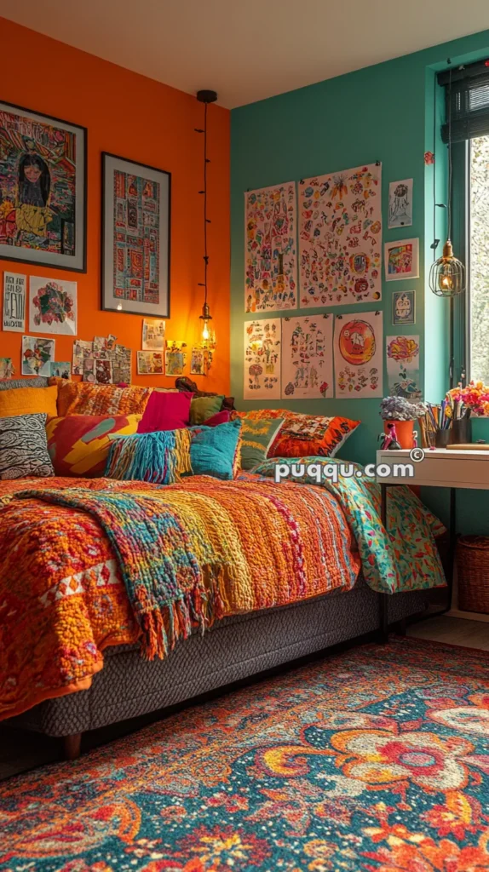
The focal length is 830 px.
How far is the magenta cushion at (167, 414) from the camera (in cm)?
364.6
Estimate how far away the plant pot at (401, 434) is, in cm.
349.0
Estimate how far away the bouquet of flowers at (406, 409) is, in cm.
350.0
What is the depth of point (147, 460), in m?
3.133
